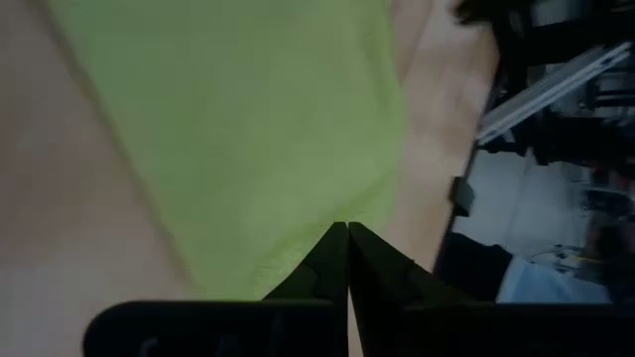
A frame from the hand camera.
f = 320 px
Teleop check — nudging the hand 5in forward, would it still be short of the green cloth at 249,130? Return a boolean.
false
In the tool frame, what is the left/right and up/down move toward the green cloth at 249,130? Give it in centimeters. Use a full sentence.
To center the green cloth at 249,130 on the tool axis, the gripper moves 4.4cm to the left and 2.6cm up.
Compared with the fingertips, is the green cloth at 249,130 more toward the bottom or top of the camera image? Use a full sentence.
The green cloth at 249,130 is closer to the top edge than the fingertips.
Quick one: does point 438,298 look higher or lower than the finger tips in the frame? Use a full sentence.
In the frame, point 438,298 appears lower than the finger tips.
